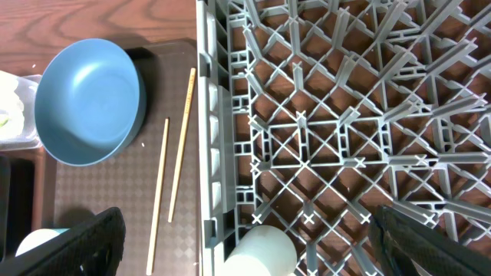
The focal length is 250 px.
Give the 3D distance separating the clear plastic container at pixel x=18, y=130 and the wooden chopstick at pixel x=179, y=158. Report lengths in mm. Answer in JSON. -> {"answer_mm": 315}
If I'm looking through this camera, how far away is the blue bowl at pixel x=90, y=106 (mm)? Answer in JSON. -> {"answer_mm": 435}
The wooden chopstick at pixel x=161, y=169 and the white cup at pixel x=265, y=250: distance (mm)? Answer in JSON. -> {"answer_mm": 206}
